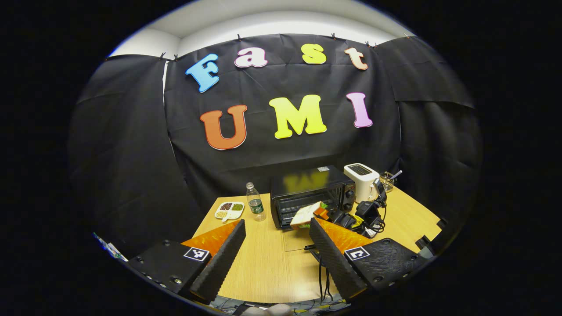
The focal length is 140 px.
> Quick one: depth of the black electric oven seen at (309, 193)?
48.2 cm
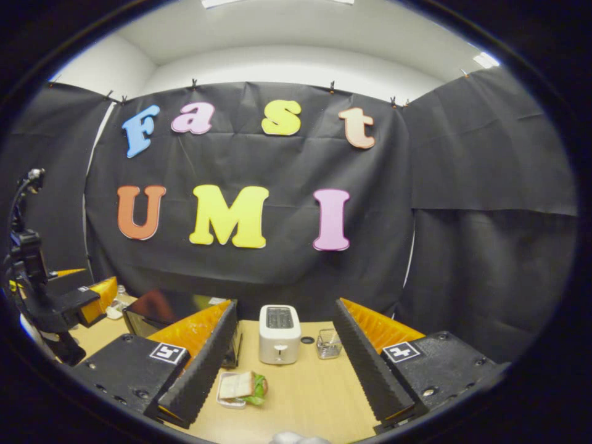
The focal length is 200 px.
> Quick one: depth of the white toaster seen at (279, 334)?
44.5 cm
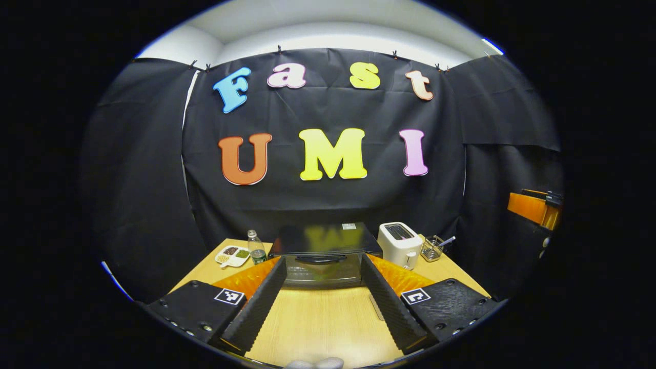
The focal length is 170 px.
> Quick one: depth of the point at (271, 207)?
81.4 cm
